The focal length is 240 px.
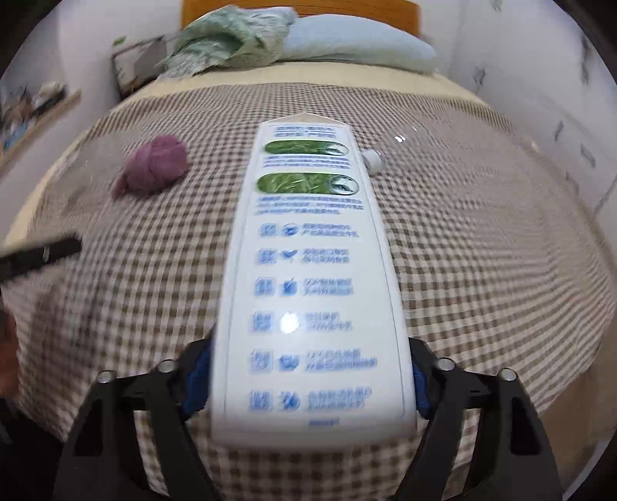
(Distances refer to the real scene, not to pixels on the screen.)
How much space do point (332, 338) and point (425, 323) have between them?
11.9cm

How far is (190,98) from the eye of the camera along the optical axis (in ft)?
1.487

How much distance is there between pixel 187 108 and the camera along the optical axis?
41.2 centimetres

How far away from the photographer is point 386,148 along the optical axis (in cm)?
31.0

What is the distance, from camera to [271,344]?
0.264 ft

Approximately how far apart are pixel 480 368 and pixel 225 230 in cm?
25.5

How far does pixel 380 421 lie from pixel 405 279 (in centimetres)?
13.9

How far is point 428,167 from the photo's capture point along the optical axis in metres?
0.297

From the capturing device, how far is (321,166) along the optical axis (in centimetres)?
14.5

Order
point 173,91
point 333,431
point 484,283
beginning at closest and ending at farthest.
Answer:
1. point 333,431
2. point 484,283
3. point 173,91

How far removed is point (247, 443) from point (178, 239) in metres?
0.186

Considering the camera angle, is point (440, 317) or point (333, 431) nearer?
point (333, 431)

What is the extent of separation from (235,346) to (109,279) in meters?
0.183

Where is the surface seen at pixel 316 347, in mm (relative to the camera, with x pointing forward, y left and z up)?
(80, -4, -32)

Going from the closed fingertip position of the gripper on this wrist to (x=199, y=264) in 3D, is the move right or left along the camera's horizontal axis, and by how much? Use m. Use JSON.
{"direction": "left", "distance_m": 0.088}

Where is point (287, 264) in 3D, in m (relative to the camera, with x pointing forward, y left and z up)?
(0.102, 0.007, -0.003)

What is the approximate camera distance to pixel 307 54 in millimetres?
794

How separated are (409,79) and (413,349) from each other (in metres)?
1.114

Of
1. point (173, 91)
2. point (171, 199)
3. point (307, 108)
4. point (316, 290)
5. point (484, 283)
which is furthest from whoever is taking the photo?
point (173, 91)

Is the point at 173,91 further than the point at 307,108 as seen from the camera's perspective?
Yes

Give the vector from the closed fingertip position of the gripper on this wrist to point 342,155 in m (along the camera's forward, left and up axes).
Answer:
(0.024, -0.025, 0.107)

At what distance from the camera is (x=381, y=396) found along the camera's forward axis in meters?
0.070

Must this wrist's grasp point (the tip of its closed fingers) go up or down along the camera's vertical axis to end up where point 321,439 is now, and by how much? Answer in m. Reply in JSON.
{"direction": "down", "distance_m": 0.025}

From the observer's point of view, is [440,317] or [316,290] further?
[440,317]

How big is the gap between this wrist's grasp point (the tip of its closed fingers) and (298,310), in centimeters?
4.3

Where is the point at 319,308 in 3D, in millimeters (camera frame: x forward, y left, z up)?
(90, -6, -20)

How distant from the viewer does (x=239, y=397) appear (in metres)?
0.069
